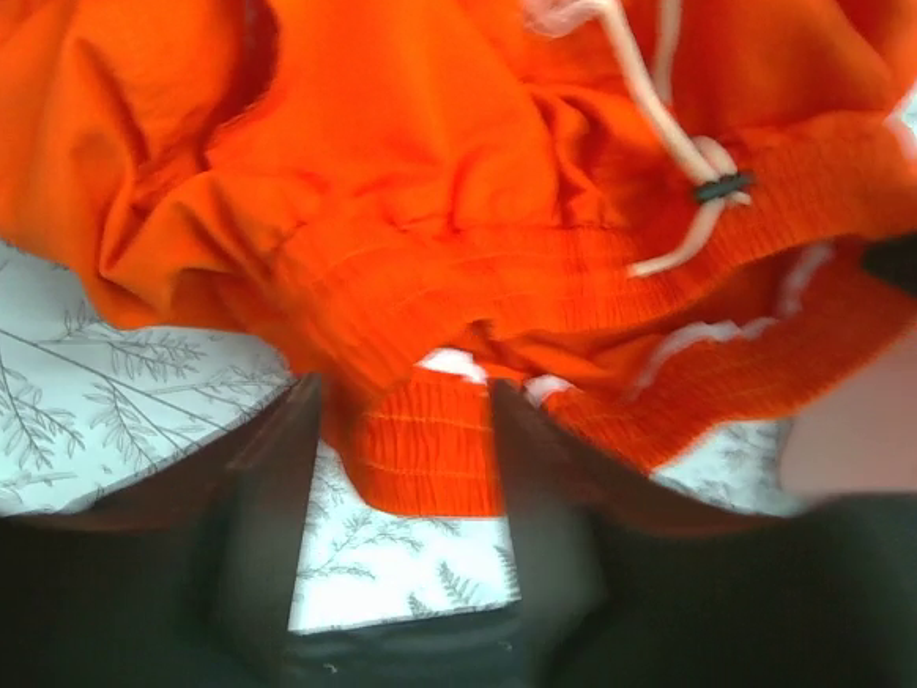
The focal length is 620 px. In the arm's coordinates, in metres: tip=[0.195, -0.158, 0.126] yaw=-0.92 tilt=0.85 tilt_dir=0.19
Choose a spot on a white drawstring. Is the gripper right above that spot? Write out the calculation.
White drawstring: pixel (553, 14)
Where the gripper would land: (366, 370)
Error right in the picture ≈ 0.096 m
Error up in the picture ≈ 0.121 m
Picture right, in the arm's axes = (cos(yaw), sin(yaw)) = (cos(-0.92), sin(-0.92)) = (0.606, -0.796)
Picture up, in the arm's axes = (-sin(yaw), cos(yaw)) = (0.796, 0.606)
Move = error right × picture right + error up × picture up = 0.096 × (0.606, -0.796) + 0.121 × (0.796, 0.606) = (0.154, -0.003) m
Target = tip + move = (0.195, -0.158) + (0.154, -0.003) = (0.349, -0.161) m
Length of the move = √(0.154² + (-0.003)²) = 0.154 m
Lined up (within 0.02 m)? 0.154 ≥ 0.02, so no
